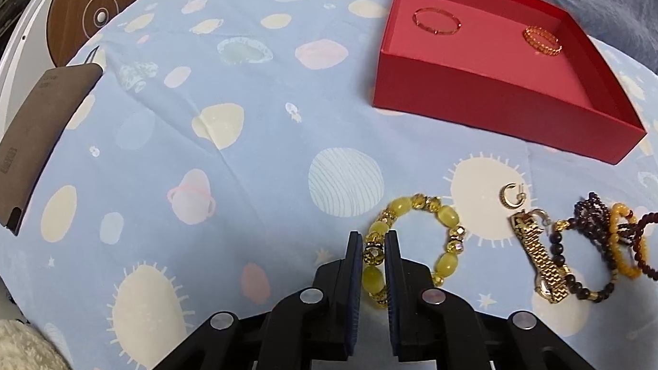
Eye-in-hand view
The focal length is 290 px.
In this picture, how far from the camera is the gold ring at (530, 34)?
33 cm.
